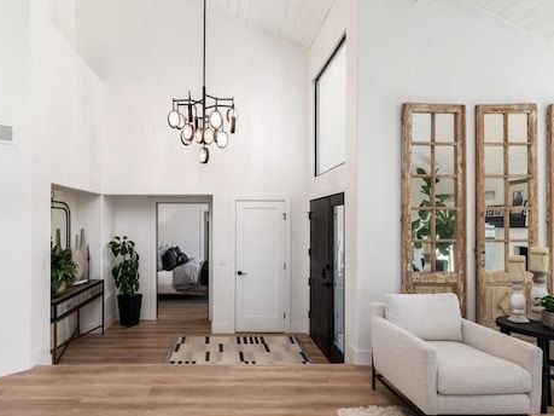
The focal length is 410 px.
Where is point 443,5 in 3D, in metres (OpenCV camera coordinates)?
(1.66, -2.02, 4.27)

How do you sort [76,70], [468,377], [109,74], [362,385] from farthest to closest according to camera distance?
1. [109,74]
2. [76,70]
3. [362,385]
4. [468,377]

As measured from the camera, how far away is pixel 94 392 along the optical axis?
333 cm

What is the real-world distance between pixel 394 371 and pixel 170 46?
5.26m

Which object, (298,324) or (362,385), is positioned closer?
(362,385)

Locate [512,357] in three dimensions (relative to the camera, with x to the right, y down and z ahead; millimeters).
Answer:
(1614, 1029, 2908)

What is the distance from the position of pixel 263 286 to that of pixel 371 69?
3.45 metres

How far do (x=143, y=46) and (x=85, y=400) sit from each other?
4.85 meters

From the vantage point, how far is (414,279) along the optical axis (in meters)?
4.10

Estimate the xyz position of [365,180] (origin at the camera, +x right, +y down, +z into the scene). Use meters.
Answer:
(0.86, -0.27, 4.14)

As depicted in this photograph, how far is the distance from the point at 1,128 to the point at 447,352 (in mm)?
4325

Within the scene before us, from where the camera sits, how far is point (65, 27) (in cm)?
562

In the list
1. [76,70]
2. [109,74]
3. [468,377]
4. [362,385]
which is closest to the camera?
[468,377]

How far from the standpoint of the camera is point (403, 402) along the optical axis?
3.08m

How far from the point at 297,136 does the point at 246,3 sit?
1936 mm

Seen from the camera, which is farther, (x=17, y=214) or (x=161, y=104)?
(x=161, y=104)

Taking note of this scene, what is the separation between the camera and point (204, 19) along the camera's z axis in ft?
19.1

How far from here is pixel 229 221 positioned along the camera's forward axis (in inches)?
241

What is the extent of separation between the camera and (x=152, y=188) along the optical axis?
5.96 meters

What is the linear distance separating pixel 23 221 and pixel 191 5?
4.03 meters

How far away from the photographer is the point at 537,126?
4.27 m

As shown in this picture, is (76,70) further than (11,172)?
Yes

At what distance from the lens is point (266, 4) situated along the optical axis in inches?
216
